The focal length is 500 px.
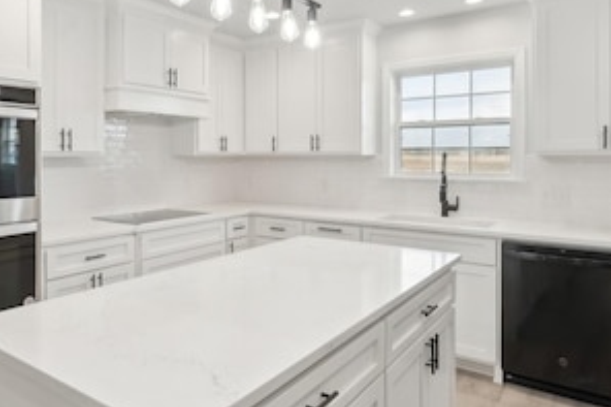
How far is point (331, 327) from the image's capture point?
1.36m

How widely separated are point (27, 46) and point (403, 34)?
2.98 meters

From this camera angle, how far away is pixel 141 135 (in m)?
4.05

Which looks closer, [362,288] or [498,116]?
[362,288]

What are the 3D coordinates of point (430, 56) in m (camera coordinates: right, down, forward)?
(0.95, -1.19, 4.19)

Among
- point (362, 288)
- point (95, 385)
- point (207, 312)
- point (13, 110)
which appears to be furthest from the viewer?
point (13, 110)

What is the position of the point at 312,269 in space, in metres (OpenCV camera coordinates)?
(0.01, 0.25, 2.00)

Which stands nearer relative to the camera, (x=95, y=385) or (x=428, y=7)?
(x=95, y=385)

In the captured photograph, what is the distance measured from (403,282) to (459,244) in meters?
1.79

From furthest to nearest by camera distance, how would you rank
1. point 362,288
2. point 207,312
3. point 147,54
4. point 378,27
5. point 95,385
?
1. point 378,27
2. point 147,54
3. point 362,288
4. point 207,312
5. point 95,385

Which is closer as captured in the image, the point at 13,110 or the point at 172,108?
the point at 13,110

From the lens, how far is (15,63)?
2308 mm

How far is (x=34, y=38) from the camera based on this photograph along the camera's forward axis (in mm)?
2380

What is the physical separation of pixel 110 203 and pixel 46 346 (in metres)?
2.85

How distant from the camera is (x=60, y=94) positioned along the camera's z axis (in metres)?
2.99

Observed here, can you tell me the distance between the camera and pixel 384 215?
4.23m

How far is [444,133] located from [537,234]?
125 cm

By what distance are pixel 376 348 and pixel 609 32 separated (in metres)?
2.75

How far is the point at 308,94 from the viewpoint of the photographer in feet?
14.4

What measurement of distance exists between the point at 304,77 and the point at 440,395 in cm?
290

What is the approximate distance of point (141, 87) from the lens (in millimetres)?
3467

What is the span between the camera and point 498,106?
4.01 m

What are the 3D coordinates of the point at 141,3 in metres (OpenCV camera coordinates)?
(-1.19, -1.44, 3.38)
